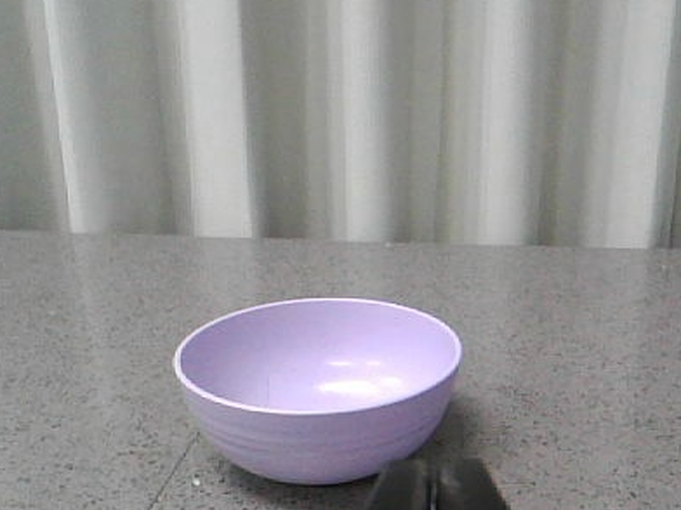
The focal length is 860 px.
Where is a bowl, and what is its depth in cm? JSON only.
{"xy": [315, 391], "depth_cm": 45.2}
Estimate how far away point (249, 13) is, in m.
0.726
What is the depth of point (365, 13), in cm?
71.6
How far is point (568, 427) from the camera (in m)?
0.454
